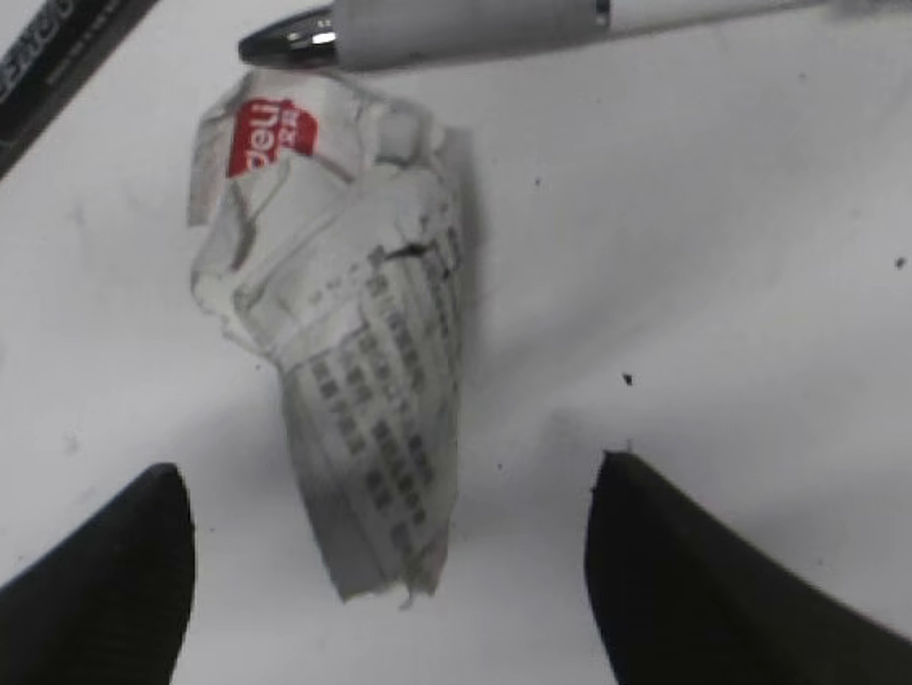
The gripper's remaining advance to be level with the black marker is 32 mm.
For pointing at the black marker, the required shift in the wrist image is up.
According to the wrist camera, the silver pen sits relative to the claw's center line at 69 mm up.
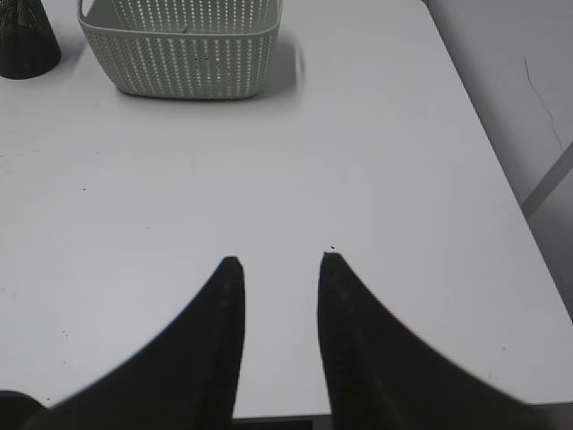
The gripper's remaining advance to be level with the basket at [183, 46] is 351 mm.
For pointing at the basket, the required shift in the wrist image is up.
